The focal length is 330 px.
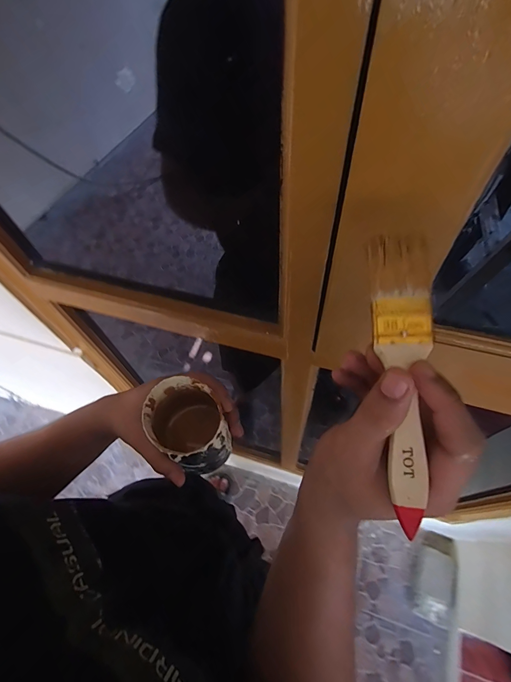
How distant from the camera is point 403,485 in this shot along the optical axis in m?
0.167

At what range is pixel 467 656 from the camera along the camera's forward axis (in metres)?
1.031

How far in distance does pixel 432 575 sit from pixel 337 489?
1.309 m

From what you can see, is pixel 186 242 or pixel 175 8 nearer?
pixel 175 8

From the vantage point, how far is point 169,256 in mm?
2398

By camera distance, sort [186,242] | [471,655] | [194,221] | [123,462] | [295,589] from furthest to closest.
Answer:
[186,242] → [123,462] → [471,655] → [194,221] → [295,589]

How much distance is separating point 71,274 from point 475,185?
50.8 cm

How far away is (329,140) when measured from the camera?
0.750 feet

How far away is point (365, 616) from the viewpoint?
1.142m

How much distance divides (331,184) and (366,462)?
194 mm

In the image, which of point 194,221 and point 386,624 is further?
point 386,624

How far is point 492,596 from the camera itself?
3.301 feet

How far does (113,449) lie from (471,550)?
57.51 inches

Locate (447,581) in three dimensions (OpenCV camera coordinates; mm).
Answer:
(649, 812, 1118)

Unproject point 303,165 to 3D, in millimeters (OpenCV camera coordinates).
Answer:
(35, -127, 240)

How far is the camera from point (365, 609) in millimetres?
1158

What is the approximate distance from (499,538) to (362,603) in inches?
20.76

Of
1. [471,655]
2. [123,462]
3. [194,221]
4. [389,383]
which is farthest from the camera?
[123,462]

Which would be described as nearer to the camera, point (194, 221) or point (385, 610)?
point (194, 221)

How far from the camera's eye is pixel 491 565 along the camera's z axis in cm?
106.6

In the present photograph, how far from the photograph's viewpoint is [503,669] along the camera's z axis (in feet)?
3.004

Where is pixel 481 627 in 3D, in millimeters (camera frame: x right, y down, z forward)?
(680, 862, 994)

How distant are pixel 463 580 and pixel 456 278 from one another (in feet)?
3.384
